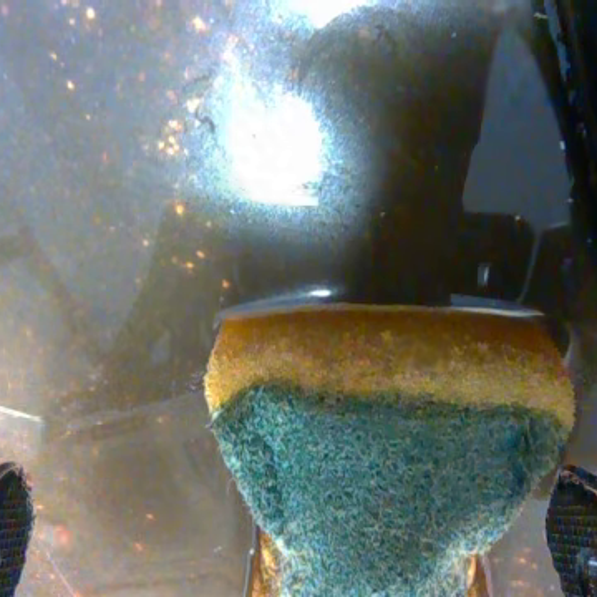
the sponge L/R of the gripper:
Right.
Cam-frame gripper up/down to face the sponge:
Up.
